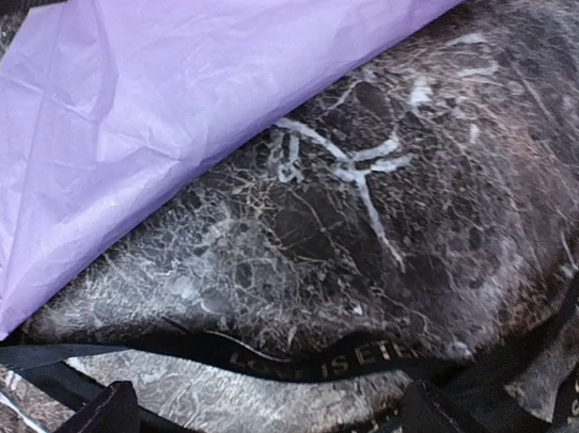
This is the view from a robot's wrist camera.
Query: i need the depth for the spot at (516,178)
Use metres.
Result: approximately 0.15 metres
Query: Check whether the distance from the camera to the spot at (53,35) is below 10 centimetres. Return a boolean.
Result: false
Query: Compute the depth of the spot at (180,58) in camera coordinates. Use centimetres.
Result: approximately 12 centimetres
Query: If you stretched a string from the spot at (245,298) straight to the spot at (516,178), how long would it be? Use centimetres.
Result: approximately 14 centimetres
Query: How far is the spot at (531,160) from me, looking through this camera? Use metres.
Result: approximately 0.15 metres
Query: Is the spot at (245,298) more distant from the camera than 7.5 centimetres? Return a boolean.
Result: true
